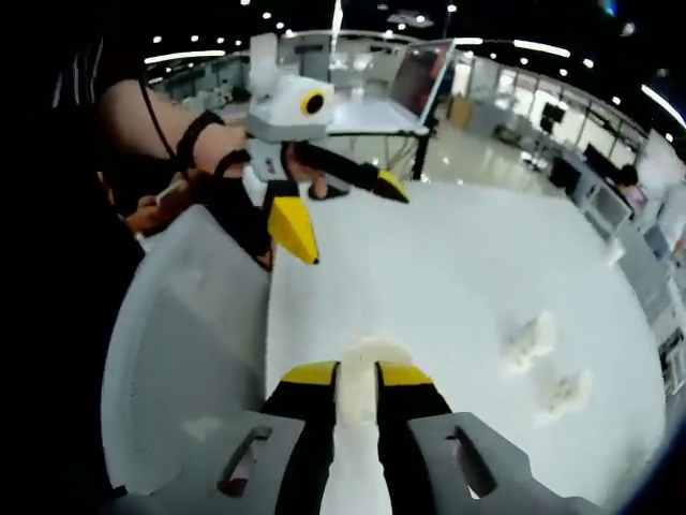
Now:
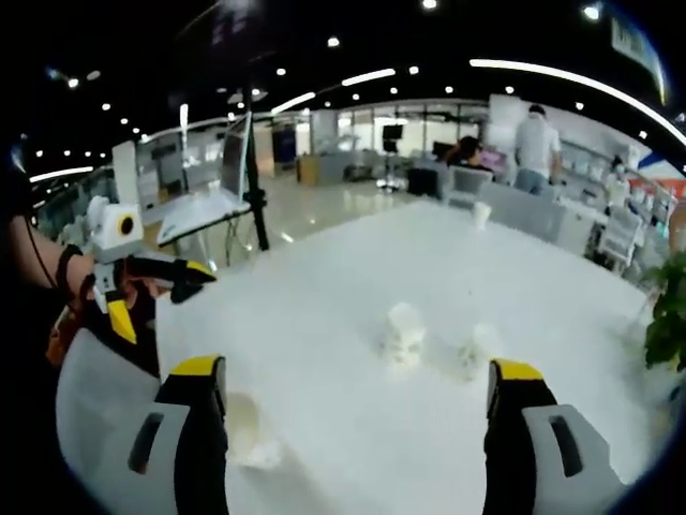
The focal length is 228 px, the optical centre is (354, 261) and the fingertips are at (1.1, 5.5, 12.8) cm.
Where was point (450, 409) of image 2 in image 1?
[525, 429]
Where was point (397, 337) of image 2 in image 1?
[532, 343]
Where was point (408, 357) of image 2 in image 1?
[525, 365]
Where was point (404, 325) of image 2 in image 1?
[546, 338]
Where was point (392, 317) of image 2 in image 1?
[541, 323]
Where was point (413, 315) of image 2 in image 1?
[553, 329]
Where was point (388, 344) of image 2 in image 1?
[519, 345]
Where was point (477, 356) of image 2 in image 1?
[571, 394]
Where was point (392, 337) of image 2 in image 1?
[529, 341]
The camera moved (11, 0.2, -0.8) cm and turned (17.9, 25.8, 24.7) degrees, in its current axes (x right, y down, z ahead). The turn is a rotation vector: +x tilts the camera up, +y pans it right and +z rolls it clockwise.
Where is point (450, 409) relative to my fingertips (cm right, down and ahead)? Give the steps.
In image 1: (525, 429)
Lens distortion: too large to triangulate
Depth ≈ 23.0 cm
Right of the camera ≈ 12.4 cm
Down from the camera ≈ 19.1 cm
From the fingertips = (right, down, depth) − fingertips = (12.4, 19.1, 23.0) − (1.1, 5.5, 12.8) = (11.3, 13.6, 10.2) cm
Between the fingers? no
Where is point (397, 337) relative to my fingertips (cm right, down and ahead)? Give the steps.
In image 1: (532, 343)
Lens distortion: too large to triangulate
Depth ≈ 27.4 cm
Right of the camera ≈ 5.3 cm
Down from the camera ≈ 9.6 cm
From the fingertips = (right, down, depth) − fingertips = (5.3, 9.6, 27.4) − (1.1, 5.5, 12.8) = (4.2, 4.1, 14.6) cm
Between the fingers? no
